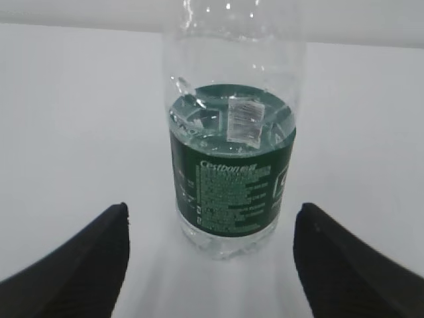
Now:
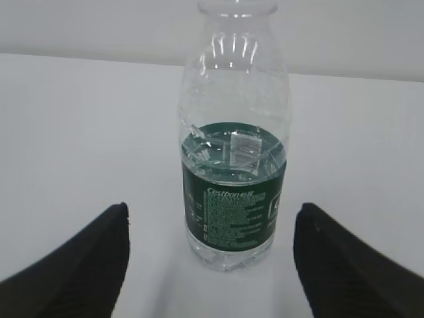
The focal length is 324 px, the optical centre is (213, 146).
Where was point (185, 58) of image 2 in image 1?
[177, 31]
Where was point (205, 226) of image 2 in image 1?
[199, 207]
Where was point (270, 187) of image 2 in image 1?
[277, 159]
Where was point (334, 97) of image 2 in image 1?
[339, 70]
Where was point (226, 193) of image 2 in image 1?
[223, 167]
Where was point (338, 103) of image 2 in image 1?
[344, 75]
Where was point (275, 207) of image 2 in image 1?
[282, 183]
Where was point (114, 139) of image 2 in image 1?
[98, 115]
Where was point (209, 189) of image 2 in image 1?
[202, 163]
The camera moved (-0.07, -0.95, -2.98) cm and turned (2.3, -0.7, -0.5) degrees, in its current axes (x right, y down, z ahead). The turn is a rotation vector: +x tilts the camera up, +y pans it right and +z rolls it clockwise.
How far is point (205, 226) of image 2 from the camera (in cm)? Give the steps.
In image 1: (199, 207)
Lens distortion: small
Without the rotation = (199, 207) rotated by (-2.3, 0.7, 0.5) degrees = (202, 220)
Disparity in y = 220 - 226 = -6 px, too small to triangulate
Depth by eye ≈ 18.7 cm
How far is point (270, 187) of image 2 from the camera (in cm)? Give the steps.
In image 1: (277, 159)
Lens distortion: small
Without the rotation = (277, 159) rotated by (-2.3, 0.7, 0.5) degrees = (281, 173)
Disparity in y = 173 - 187 = -14 px
Pixels from centre = 173 - 146 = 27 px
Depth = (focal length · move down - pixels from centre · move ahead) / disparity = (324 · (-0.95) - 27 · (-2.98)) / (-14) = (-307.8 - (-80.46)) / (-14) = -227.34 / (-14) = 16.2 cm
